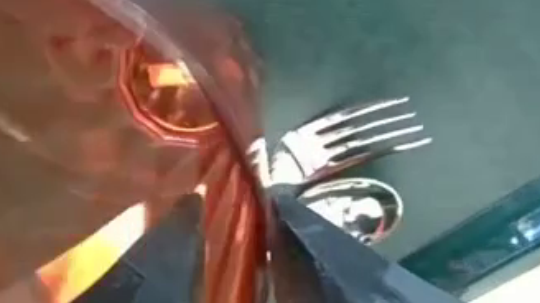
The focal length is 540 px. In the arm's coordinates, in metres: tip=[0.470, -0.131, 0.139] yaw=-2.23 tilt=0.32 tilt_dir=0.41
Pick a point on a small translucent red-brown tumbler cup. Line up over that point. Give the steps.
Small translucent red-brown tumbler cup: pixel (2, 152)
Going straight down, the gripper lands at: (304, 117)
Error right in the image: about -0.073 m
Error up in the image: about 0.005 m, ignoring height (the point only appears below the landing spot because of the viewpoint)
Image right, in the arm's axes = (cos(yaw), sin(yaw)) = (cos(-2.23), sin(-2.23)) = (-0.612, -0.790)
Image up, in the arm's axes = (-sin(yaw), cos(yaw)) = (0.790, -0.612)
Move = error right * image right + error up * image up = -0.073 * (-0.612, -0.790) + 0.005 * (0.790, -0.612) = (0.049, 0.055) m
Goal = tip + move = (0.470, -0.131) + (0.049, 0.055) = (0.519, -0.076) m
Distance to move = sqrt(0.049^2 + 0.055^2) = 0.074 m
Lined up already (within 0.02 m)? 0.074 >= 0.02, so no
